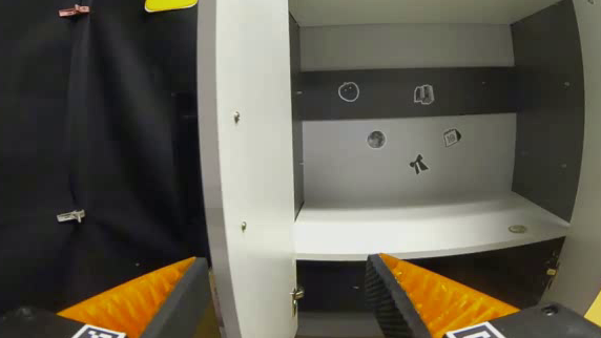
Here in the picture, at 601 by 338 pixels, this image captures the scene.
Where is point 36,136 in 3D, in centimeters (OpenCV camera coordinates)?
(-75.6, -5.8, 75.0)

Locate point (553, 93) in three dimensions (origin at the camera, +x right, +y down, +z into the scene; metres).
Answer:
(0.490, -0.131, 0.501)

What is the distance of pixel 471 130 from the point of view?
0.70 metres

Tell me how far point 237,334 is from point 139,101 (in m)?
0.89

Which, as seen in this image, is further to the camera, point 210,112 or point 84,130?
point 84,130

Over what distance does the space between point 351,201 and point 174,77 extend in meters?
0.64

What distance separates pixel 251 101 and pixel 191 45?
739 mm

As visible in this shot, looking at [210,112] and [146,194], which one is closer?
[210,112]

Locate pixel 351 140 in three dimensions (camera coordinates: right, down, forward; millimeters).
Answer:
(113, -71, 738)

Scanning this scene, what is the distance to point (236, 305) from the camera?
10.08 inches

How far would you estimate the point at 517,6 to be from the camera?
469mm

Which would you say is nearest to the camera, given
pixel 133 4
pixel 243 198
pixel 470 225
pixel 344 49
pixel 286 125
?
pixel 243 198

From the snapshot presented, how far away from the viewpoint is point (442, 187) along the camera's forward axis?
74.5cm

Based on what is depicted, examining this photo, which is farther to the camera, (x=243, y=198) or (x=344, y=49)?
(x=344, y=49)

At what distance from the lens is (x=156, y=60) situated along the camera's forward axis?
0.89 m

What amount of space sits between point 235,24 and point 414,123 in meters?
0.56

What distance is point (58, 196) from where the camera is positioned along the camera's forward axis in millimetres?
847

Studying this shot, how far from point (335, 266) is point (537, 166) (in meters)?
0.52

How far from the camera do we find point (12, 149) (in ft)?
2.17

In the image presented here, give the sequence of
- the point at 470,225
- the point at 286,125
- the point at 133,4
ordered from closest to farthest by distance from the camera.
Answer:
the point at 286,125
the point at 470,225
the point at 133,4

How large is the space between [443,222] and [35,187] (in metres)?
1.03

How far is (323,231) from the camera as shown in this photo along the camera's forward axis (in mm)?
592

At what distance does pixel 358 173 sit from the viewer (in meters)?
0.76
